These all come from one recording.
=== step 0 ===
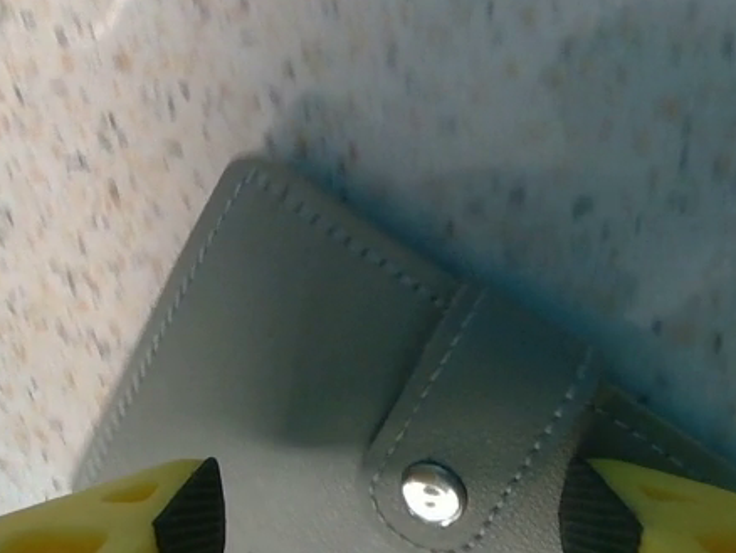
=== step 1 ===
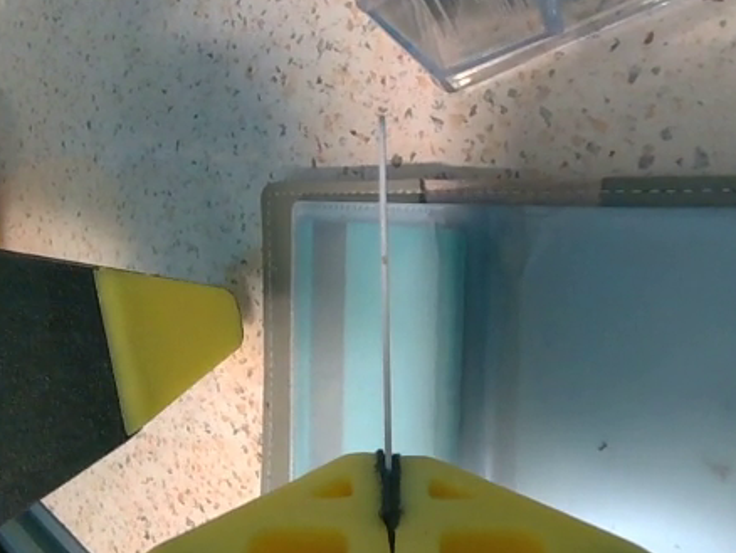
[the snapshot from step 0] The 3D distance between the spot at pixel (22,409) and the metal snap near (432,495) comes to four inches.
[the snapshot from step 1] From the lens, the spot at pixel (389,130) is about seven inches away.
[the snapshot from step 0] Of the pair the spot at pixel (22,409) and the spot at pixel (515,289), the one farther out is the spot at pixel (22,409).
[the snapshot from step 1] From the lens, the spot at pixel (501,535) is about three inches away.
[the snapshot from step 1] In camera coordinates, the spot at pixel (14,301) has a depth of five inches.
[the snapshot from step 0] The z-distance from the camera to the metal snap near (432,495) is four inches.
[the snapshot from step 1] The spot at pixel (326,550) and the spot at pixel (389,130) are five inches apart.
